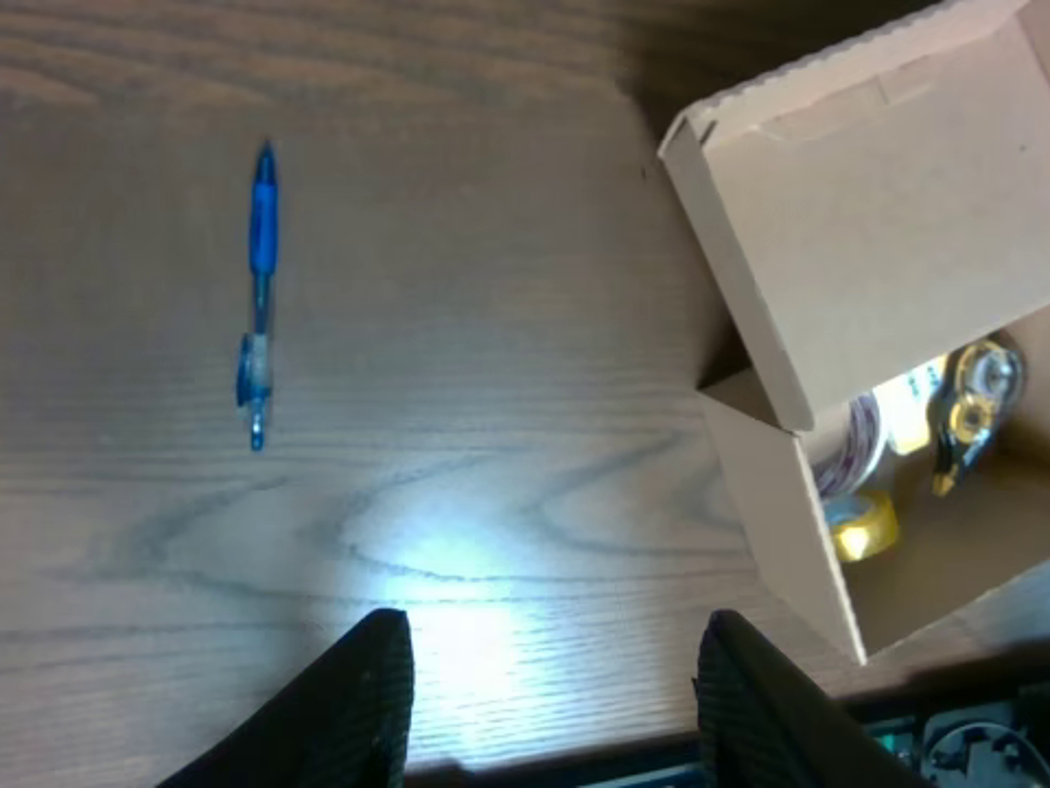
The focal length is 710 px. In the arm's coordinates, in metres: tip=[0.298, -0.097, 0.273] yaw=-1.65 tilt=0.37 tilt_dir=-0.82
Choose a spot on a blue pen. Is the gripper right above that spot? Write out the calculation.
Blue pen: at (254, 362)
Where the gripper would land: (408, 360)
Gap right in the picture ≈ -0.073 m
Gap up in the picture ≈ 0.001 m
Picture right, in the arm's axes = (cos(yaw), sin(yaw)) = (cos(-1.65), sin(-1.65)) = (-0.079, -0.997)
Picture up, in the arm's axes = (-sin(yaw), cos(yaw)) = (0.997, -0.079)
Move = gap right × picture right + gap up × picture up = -0.073 × (-0.079, -0.997) + 0.001 × (0.997, -0.079) = (0.007, 0.073) m
Goal = tip + move = (0.298, -0.097) + (0.007, 0.073) = (0.305, -0.024) m
Distance to move = √(0.007² + 0.073²) = 0.073 m
Lined up (within 0.02 m)? 0.073 ≥ 0.02, so no
